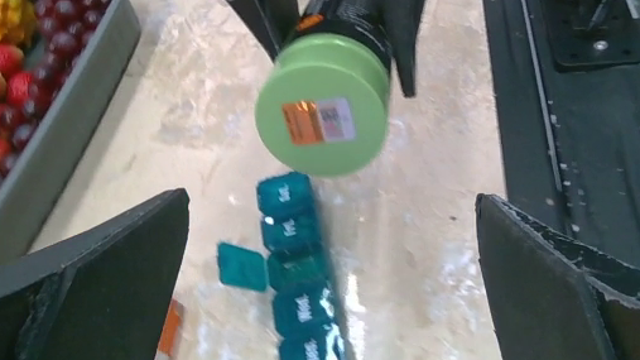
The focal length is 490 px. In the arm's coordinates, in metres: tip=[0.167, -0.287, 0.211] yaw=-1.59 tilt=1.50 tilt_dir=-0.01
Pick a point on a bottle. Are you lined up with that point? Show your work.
Bottle: pixel (323, 104)
Where the gripper would land, going straight down: (404, 359)
Error right in the picture ≈ -0.004 m
Error up in the picture ≈ 0.043 m
Picture right, in the arm's axes = (cos(yaw), sin(yaw)) = (cos(-1.59), sin(-1.59)) = (-0.019, -1.000)
Picture up, in the arm's axes = (-sin(yaw), cos(yaw)) = (1.000, -0.019)
Move = error right × picture right + error up × picture up = -0.004 × (-0.019, -1.000) + 0.043 × (1.000, -0.019) = (0.043, 0.003) m
Goal = tip + move = (0.167, -0.287) + (0.043, 0.003) = (0.210, -0.284) m
Distance to move = √(0.043² + 0.003²) = 0.043 m
Lined up (within 0.02 m)? 0.043 ≥ 0.02, so no
